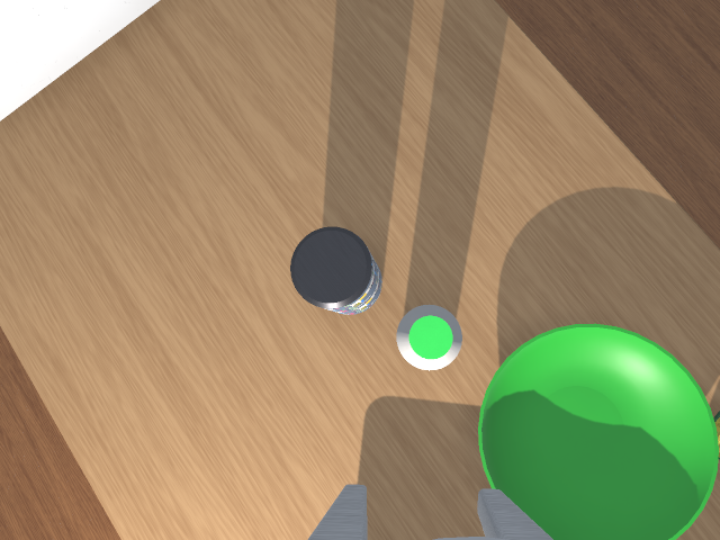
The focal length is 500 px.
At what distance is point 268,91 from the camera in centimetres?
55.0

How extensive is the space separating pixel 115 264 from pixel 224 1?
0.32 metres

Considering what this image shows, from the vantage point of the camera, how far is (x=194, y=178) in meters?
0.55

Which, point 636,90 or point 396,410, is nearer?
point 396,410

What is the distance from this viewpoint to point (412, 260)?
1.665ft

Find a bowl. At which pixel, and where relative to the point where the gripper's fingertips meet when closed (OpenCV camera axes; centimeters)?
[599, 435], offset (20.5, 9.0, 32.3)

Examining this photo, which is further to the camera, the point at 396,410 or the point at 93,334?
the point at 93,334

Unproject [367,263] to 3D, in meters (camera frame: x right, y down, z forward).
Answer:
(0.006, -0.005, 0.389)

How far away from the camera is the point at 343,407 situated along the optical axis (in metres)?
0.50

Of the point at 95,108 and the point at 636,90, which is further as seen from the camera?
the point at 636,90

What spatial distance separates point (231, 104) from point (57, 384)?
0.36 m

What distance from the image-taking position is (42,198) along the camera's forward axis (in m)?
0.56

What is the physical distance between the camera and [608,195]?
0.49 m

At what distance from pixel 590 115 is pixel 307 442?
0.44 m

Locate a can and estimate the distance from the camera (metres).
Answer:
(335, 271), 0.391 metres

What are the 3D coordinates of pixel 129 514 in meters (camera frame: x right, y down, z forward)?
(-0.234, 0.249, 0.507)

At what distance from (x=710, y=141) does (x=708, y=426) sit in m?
1.09

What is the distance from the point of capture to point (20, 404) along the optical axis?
4.428 ft

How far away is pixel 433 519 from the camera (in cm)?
47.3

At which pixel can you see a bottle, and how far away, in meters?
(429, 338), 0.343 meters
